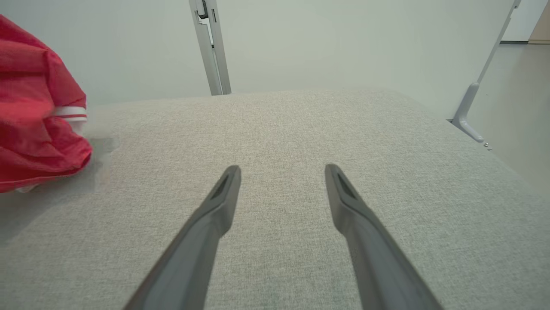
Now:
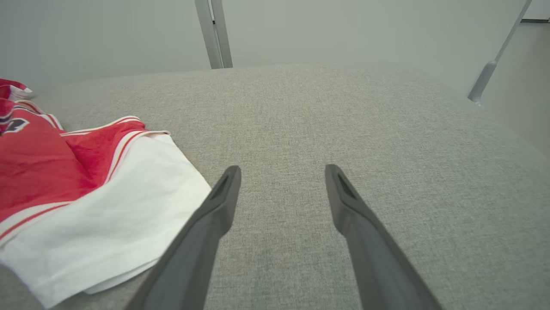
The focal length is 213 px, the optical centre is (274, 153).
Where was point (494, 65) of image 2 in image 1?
[477, 87]
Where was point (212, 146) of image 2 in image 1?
[214, 170]
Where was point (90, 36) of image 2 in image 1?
[95, 63]
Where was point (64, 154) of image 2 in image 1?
moved
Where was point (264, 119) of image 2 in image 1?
[261, 145]
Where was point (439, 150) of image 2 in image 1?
[419, 172]
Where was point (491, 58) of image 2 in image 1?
[473, 79]
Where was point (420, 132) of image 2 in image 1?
[402, 155]
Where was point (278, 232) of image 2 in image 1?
[274, 249]
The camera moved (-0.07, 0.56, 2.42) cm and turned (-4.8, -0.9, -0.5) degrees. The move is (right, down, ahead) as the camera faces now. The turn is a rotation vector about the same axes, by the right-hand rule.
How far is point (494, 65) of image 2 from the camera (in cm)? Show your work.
Match in image 1: (477, 87)
Lens distortion: too large to triangulate
Depth by eye ≈ 76.7 cm
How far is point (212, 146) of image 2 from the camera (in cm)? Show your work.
Match in image 1: (214, 170)
Lens distortion: small
Corrected for the turn = (214, 170) rotated by (4.8, 0.9, 0.5) degrees = (218, 152)
Disparity in x = 218 - 212 = 6 px, too small to triangulate
Depth by eye ≈ 22.4 cm
